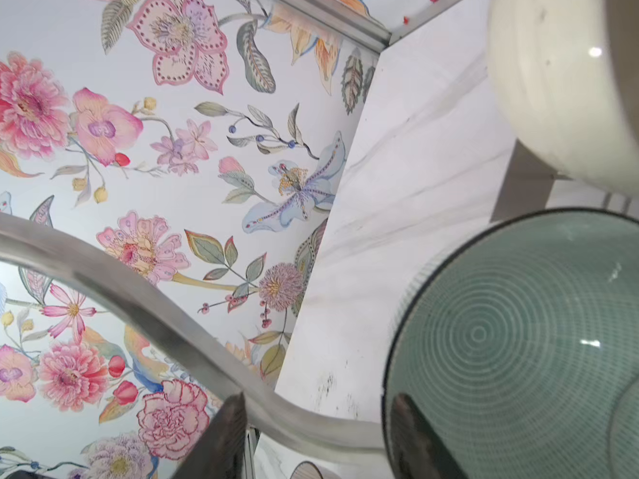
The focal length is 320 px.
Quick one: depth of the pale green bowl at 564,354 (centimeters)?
13 cm.
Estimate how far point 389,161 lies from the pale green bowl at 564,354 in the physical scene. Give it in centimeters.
31 cm.
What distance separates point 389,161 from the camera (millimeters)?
408 mm.
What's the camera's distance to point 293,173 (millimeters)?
588 mm.
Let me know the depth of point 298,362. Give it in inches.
20 in.
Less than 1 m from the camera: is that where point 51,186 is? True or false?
True.
